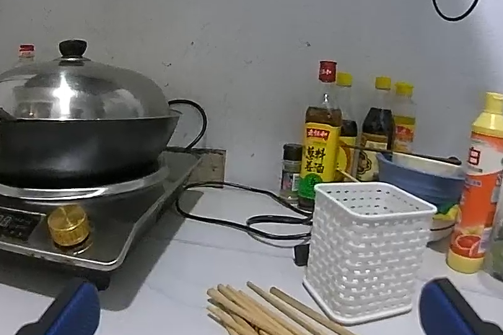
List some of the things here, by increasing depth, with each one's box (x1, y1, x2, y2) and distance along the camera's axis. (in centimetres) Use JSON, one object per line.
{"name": "white plastic basket", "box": [304, 183, 437, 324], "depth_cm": 32.3}
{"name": "blue bowl", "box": [377, 152, 465, 212], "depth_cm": 51.5}
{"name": "cooking wine bottle", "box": [299, 61, 342, 209], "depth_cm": 63.7}
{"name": "spice jar", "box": [279, 143, 303, 204], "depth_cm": 69.3}

